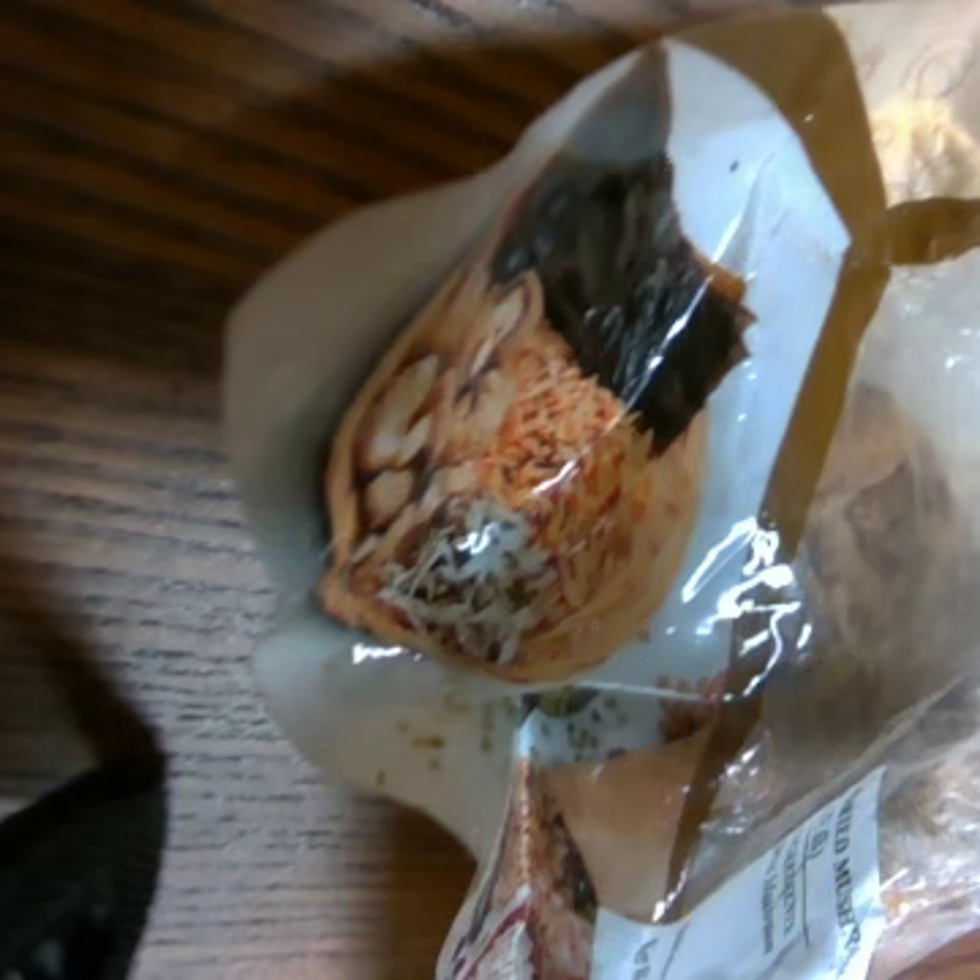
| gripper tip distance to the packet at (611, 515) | 45 millimetres |
